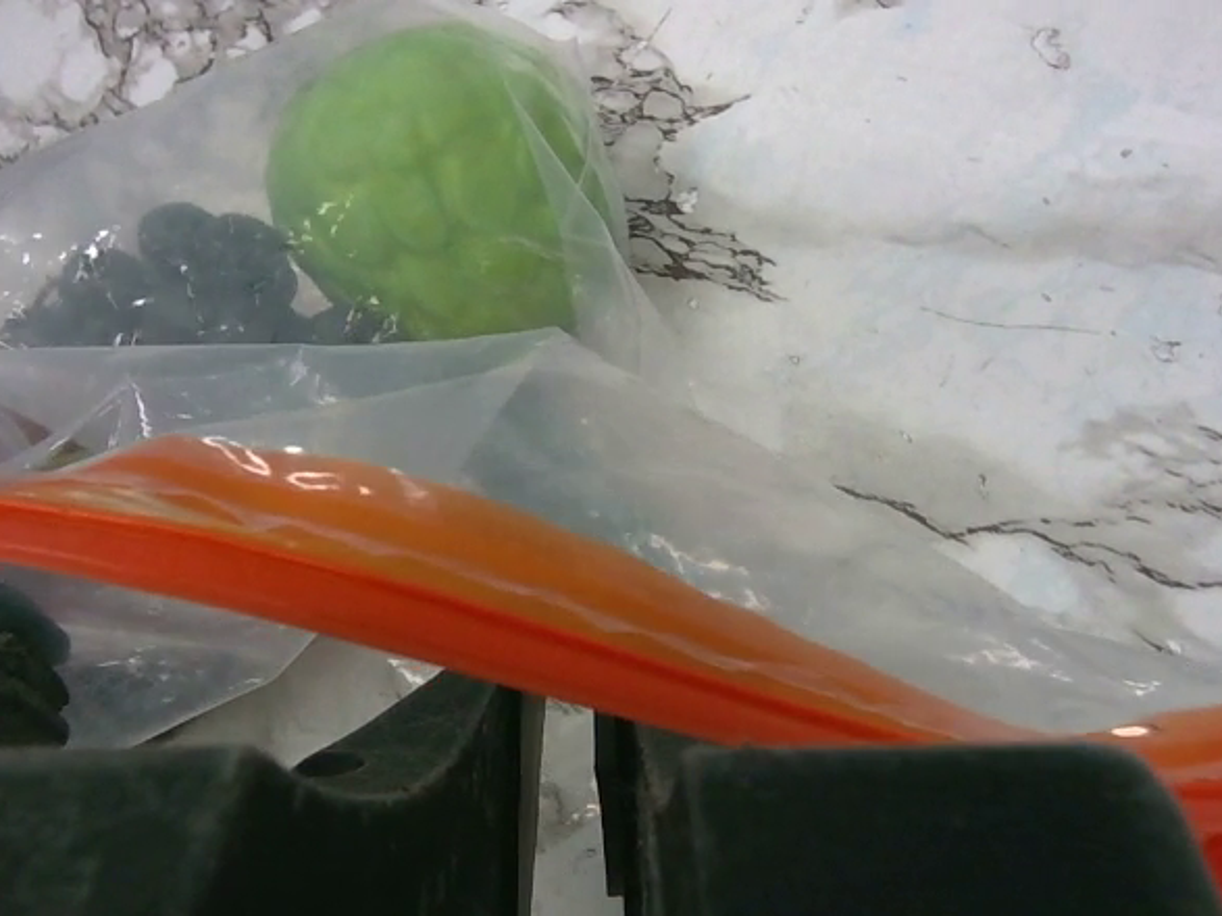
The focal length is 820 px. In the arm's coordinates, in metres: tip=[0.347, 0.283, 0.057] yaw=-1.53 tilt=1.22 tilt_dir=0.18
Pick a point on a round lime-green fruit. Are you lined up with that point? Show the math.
Round lime-green fruit: at (429, 171)
Going straight down, the gripper lands at: (637, 635)
Error right in the image ≈ -0.019 m
Error up in the image ≈ 0.081 m
Image right, in the arm's axes = (cos(yaw), sin(yaw)) = (cos(-1.53), sin(-1.53)) = (0.041, -0.999)
Image up, in the arm's axes = (-sin(yaw), cos(yaw)) = (0.999, 0.041)
Move = error right · image right + error up · image up = -0.019 · (0.041, -0.999) + 0.081 · (0.999, 0.041) = (0.080, 0.022) m
New position = tip + move = (0.347, 0.283) + (0.080, 0.022) = (0.427, 0.305) m
Length of the move = √(0.080² + 0.022²) = 0.083 m
Lined up (within 0.02 m)? 0.083 ≥ 0.02, so no
